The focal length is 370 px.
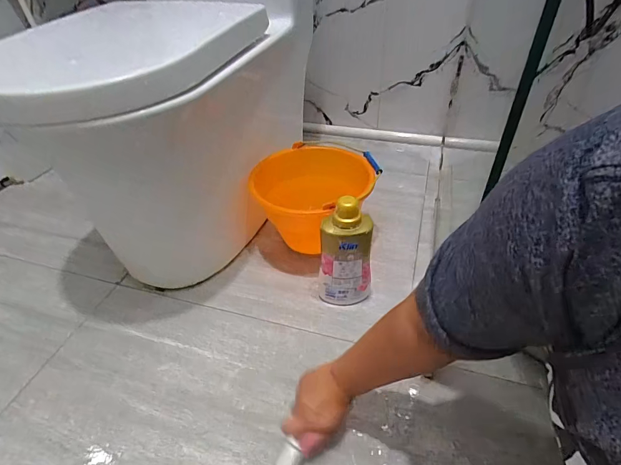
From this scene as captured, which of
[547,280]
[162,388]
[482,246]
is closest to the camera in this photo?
[547,280]

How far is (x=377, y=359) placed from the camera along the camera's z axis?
43.8 centimetres

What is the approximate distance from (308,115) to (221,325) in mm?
807

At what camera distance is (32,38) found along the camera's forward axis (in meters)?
0.737

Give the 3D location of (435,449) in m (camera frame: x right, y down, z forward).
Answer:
(0.180, 0.310, 0.528)

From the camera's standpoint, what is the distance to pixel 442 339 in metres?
0.335

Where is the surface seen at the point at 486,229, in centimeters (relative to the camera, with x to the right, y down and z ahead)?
(12.2, -0.2, 25.6)

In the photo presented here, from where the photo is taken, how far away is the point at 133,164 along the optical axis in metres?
0.702

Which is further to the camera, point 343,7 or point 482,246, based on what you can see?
point 343,7

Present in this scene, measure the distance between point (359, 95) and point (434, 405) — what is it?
3.170ft

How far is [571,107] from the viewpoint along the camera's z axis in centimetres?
98.7

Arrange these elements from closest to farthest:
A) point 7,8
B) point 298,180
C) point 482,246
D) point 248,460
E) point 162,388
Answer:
point 482,246 < point 248,460 < point 162,388 < point 298,180 < point 7,8

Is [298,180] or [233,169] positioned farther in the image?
[233,169]

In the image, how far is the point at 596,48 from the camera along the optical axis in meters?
0.913

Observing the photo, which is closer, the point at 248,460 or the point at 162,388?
the point at 248,460

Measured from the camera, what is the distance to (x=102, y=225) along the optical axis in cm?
71.5

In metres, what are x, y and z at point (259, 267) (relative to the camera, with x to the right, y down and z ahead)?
(-0.110, 0.077, 0.810)

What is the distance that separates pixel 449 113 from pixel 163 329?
1042mm

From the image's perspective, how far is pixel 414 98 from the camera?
1162 mm

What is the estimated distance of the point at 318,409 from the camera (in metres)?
0.495

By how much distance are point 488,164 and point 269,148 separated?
654 millimetres

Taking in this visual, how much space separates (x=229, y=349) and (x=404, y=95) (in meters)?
0.923

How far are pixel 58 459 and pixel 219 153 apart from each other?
0.762 meters
